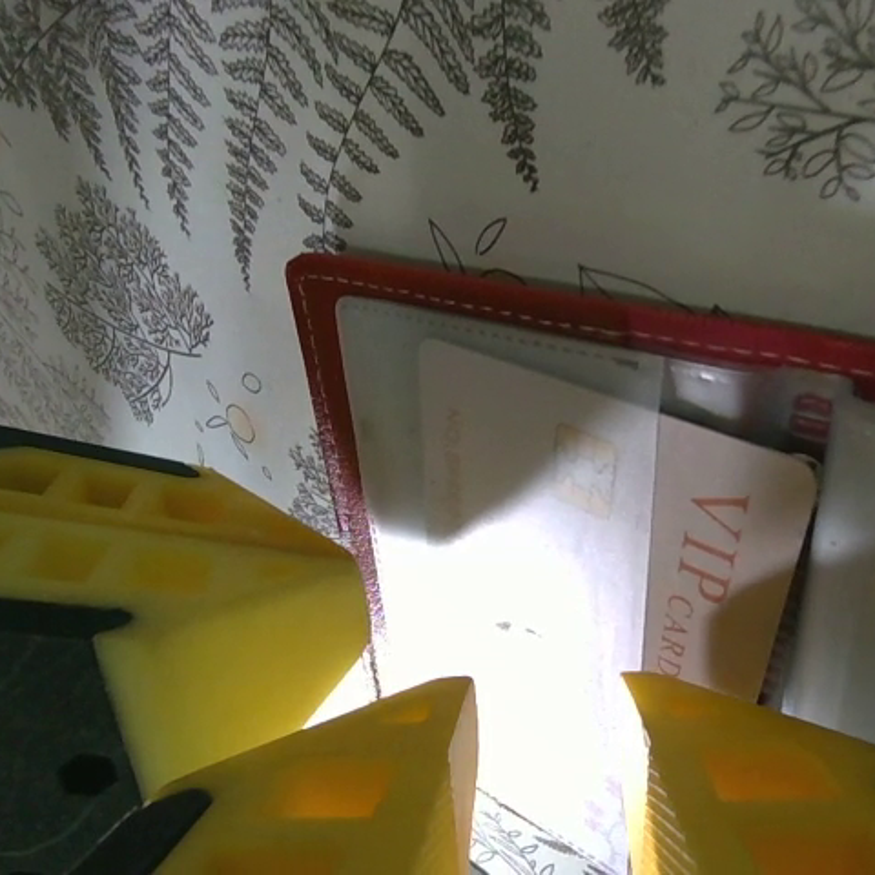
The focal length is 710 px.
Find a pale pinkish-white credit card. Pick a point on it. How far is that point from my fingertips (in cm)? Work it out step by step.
Where the fingertips would meet: pixel (548, 708), depth ≈ 9.3 cm
Pale pinkish-white credit card: pixel (680, 529), depth ≈ 8.6 cm
Ahead = object depth − fingertip depth = 8.6 − 9.3 = -0.7 cm
Right of the fingertips ≈ 1.6 cm
Down from the fingertips ≈ -2.4 cm
Total distance = √(ahead² + right² + down²) = √((-0.7)² + 1.6² + (-2.4)²) = 3.0 cm
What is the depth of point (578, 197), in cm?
8.3
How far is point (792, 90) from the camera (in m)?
0.066
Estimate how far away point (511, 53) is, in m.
0.080
